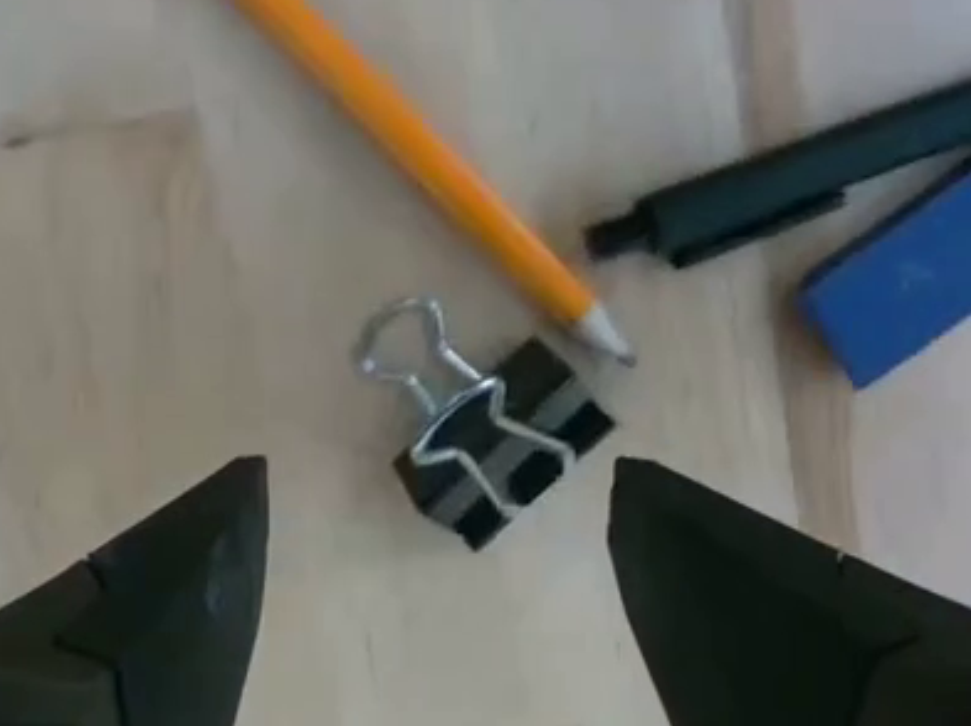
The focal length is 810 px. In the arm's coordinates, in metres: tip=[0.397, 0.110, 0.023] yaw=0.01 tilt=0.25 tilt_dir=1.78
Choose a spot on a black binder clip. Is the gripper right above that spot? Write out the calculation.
Black binder clip: pixel (495, 445)
Going straight down, the gripper lands at: (450, 464)
Error right in the image ≈ 0.007 m
Error up in the image ≈ 0.003 m
Image right, in the arm's axes = (cos(yaw), sin(yaw)) = (cos(0.01), sin(0.01)) = (1.000, 0.010)
Image up, in the arm's axes = (-sin(yaw), cos(yaw)) = (-0.010, 1.000)
Move = error right × image right + error up × image up = 0.007 × (1.000, 0.010) + 0.003 × (-0.010, 1.000) = (0.007, 0.003) m
Target = tip + move = (0.397, 0.110) + (0.007, 0.003) = (0.404, 0.113) m
Distance to move = √(0.007² + 0.003²) = 0.008 m
Lined up (within 0.02 m)? 0.008 < 0.02, so yes
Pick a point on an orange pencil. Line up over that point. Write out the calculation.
Orange pencil: pixel (384, 132)
Going straight down, the gripper lands at: (450, 464)
Error right in the image ≈ -0.011 m
Error up in the image ≈ 0.053 m
Image right, in the arm's axes = (cos(yaw), sin(yaw)) = (cos(0.01), sin(0.01)) = (1.000, 0.010)
Image up, in the arm's axes = (-sin(yaw), cos(yaw)) = (-0.010, 1.000)
Move = error right × image right + error up × image up = -0.011 × (1.000, 0.010) + 0.053 × (-0.010, 1.000) = (-0.012, 0.053) m
Target = tip + move = (0.397, 0.110) + (-0.012, 0.053) = (0.385, 0.163) m
Distance to move = √((-0.012)² + 0.053²) = 0.054 m
Lined up to begin with (within 0.02 m)? 0.054 ≥ 0.02, so no
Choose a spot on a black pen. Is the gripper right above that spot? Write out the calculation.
Black pen: pixel (900, 144)
Going straight down, the gripper lands at: (450, 464)
Error right in the image ≈ 0.071 m
Error up in the image ≈ 0.051 m
Image right, in the arm's axes = (cos(yaw), sin(yaw)) = (cos(0.01), sin(0.01)) = (1.000, 0.010)
Image up, in the arm's axes = (-sin(yaw), cos(yaw)) = (-0.010, 1.000)
Move = error right × image right + error up × image up = 0.071 × (1.000, 0.010) + 0.051 × (-0.010, 1.000) = (0.070, 0.052) m
Target = tip + move = (0.397, 0.110) + (0.070, 0.052) = (0.467, 0.162) m
Distance to move = √(0.070² + 0.052²) = 0.087 m
Lined up (within 0.02 m)? 0.087 ≥ 0.02, so no
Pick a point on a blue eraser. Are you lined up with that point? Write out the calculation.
Blue eraser: pixel (949, 255)
Going straight down, the gripper lands at: (450, 464)
Error right in the image ≈ 0.080 m
Error up in the image ≈ 0.034 m
Image right, in the arm's axes = (cos(yaw), sin(yaw)) = (cos(0.01), sin(0.01)) = (1.000, 0.010)
Image up, in the arm's axes = (-sin(yaw), cos(yaw)) = (-0.010, 1.000)
Move = error right × image right + error up × image up = 0.080 × (1.000, 0.010) + 0.034 × (-0.010, 1.000) = (0.080, 0.035) m
Target = tip + move = (0.397, 0.110) + (0.080, 0.035) = (0.477, 0.145) m
Distance to move = √(0.080² + 0.035²) = 0.087 m
Lined up (within 0.02 m)? 0.087 ≥ 0.02, so no
